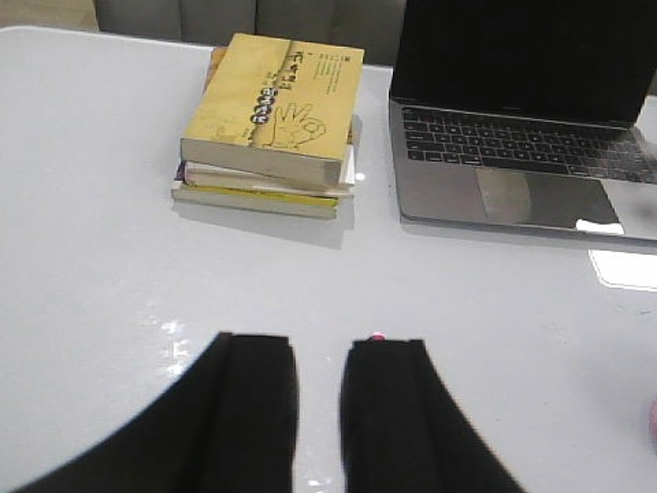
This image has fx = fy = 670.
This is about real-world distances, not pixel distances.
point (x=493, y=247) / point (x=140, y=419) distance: 57 cm
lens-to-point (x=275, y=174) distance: 60 cm
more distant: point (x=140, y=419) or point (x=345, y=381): point (x=345, y=381)
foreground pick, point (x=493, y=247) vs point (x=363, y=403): point (x=363, y=403)
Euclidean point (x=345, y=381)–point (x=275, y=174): 50 cm
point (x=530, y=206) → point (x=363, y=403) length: 60 cm
